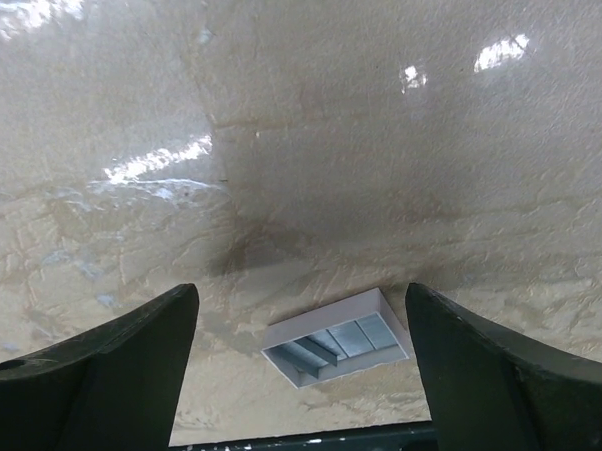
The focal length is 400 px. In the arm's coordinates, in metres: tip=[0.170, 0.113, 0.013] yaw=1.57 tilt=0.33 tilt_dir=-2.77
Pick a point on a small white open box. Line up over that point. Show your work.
Small white open box: pixel (339, 337)
Spot straight below the gripper: (303, 280)
Gap right in the picture ≈ 0.015 m
Gap up in the picture ≈ -0.025 m
Picture right, in the arm's axes = (cos(yaw), sin(yaw)) = (cos(1.57), sin(1.57)) = (0.001, 1.000)
Picture up, in the arm's axes = (-sin(yaw), cos(yaw)) = (-1.000, 0.001)
Move = gap right * picture right + gap up * picture up = 0.015 * (0.001, 1.000) + (-0.025) * (-1.000, 0.001) = (0.025, 0.015) m
New position = tip + move = (0.170, 0.113) + (0.025, 0.015) = (0.195, 0.128) m
Distance to move = sqrt(0.025^2 + 0.015^2) = 0.029 m
Lined up to begin with (within 0.02 m)? 0.029 >= 0.02, so no
